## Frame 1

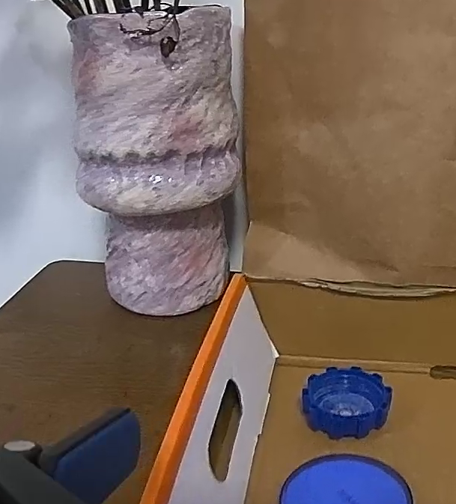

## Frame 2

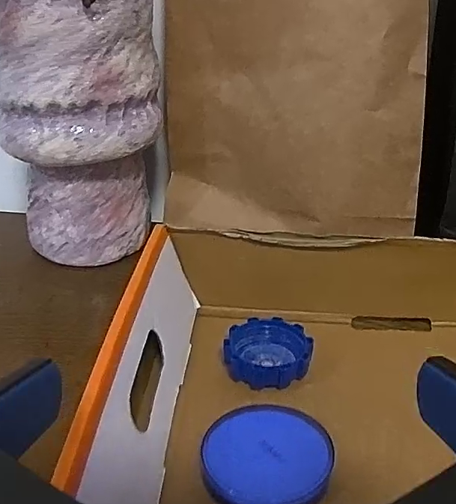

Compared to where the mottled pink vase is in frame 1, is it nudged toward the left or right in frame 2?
left
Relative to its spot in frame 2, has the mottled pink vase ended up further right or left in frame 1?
right
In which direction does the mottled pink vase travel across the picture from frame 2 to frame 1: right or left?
right
